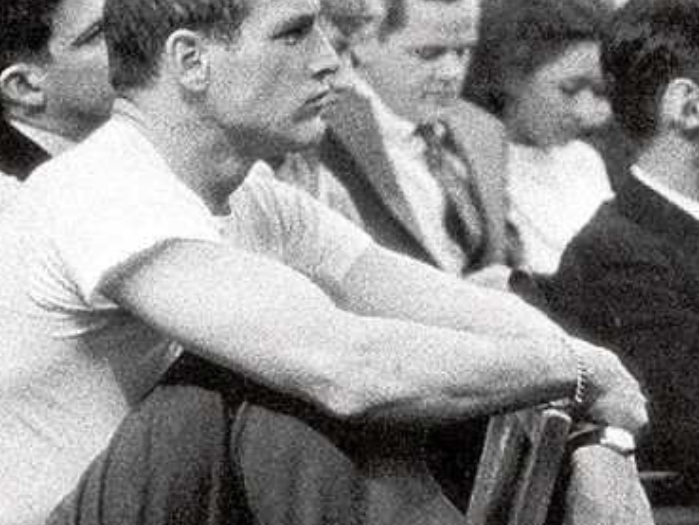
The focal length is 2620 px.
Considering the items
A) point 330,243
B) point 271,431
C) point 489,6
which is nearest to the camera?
point 271,431

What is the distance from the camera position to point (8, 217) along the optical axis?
2834mm

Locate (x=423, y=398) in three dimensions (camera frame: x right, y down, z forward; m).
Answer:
(0.07, 0.13, 2.54)

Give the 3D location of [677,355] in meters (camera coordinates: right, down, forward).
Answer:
(0.42, 0.12, 3.36)

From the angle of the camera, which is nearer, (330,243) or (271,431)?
(271,431)

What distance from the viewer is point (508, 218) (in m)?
4.63

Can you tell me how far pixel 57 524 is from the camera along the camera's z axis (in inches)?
103

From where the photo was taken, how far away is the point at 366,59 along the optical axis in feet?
14.8

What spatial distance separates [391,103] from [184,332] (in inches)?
77.8

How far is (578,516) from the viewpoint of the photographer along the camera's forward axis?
2753mm

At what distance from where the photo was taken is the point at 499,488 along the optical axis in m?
2.72

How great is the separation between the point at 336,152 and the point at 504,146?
1.86 ft

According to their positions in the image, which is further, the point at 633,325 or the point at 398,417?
the point at 633,325

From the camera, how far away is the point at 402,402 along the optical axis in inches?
99.6

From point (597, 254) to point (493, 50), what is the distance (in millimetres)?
1398

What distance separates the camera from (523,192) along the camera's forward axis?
466 centimetres

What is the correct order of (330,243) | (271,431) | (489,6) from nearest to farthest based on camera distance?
(271,431), (330,243), (489,6)

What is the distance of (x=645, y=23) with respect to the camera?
3703mm

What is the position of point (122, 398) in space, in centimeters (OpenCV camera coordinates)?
(-24, 14, 276)

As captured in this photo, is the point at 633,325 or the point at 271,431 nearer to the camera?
the point at 271,431

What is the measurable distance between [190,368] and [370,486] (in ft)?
0.71

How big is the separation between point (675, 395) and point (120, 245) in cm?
96

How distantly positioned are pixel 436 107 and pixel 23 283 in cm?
189
